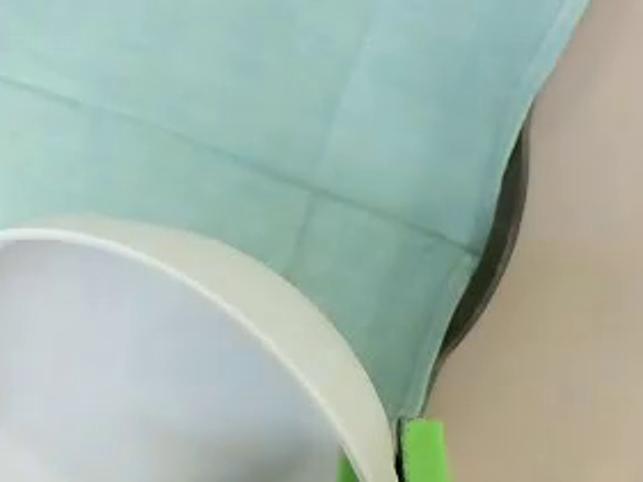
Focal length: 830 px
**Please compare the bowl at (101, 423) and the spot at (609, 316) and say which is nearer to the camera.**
It's the bowl at (101, 423).

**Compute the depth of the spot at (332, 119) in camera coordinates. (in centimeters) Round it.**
About 38 centimeters from the camera.

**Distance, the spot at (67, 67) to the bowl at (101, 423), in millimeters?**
About 278 millimeters apart.

